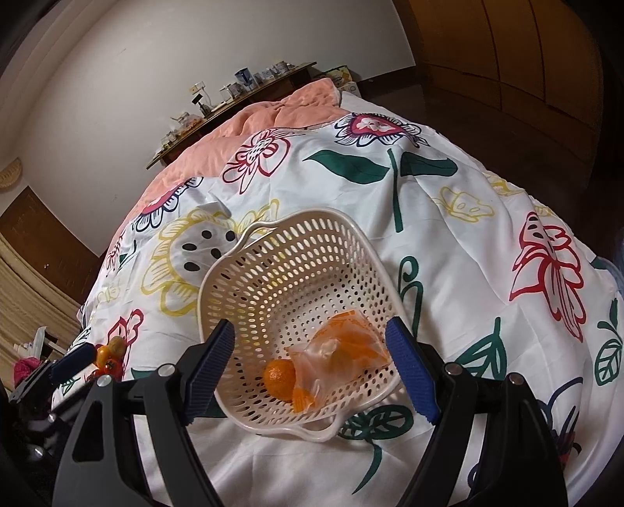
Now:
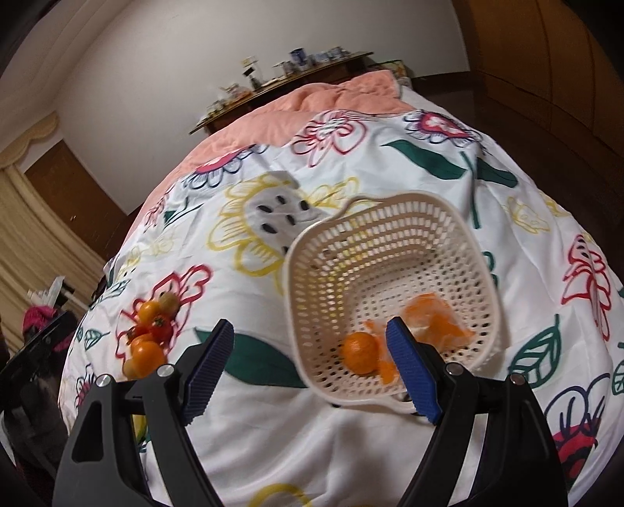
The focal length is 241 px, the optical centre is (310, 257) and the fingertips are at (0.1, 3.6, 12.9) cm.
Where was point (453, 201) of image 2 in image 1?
[369, 207]
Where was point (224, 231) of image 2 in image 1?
[152, 275]
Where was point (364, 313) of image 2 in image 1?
[286, 339]
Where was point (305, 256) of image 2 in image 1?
[217, 291]
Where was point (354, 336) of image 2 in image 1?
[272, 364]
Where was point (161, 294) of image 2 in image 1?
[112, 338]
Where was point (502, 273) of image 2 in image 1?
[427, 278]
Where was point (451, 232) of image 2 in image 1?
[355, 245]
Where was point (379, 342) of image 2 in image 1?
[295, 369]
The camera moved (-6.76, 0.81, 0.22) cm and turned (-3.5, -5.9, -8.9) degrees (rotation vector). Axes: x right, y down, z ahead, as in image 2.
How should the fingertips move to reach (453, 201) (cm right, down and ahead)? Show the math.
Match in image 1: (369, 207)
Lens distortion: too large to triangulate
Estimated depth ≈ 25.1 cm
Right of the camera ≈ 17.5 cm
Down from the camera ≈ -6.8 cm
Offset = (right, down, depth) - fingertips = (17.5, -6.8, 25.1) - (0.1, 3.6, 12.9) = (17.4, -10.4, 12.2) cm
Between the fingers? no
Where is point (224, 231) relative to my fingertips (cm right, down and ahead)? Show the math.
Match in image 1: (152, 275)
Lens distortion: too large to triangulate
Estimated depth ≈ 26.9 cm
Right of the camera ≈ -10.1 cm
Down from the camera ≈ -3.0 cm
Offset = (right, down, depth) - fingertips = (-10.1, -3.0, 26.9) - (0.1, 3.6, 12.9) = (-10.2, -6.6, 14.0) cm
Between the fingers? no
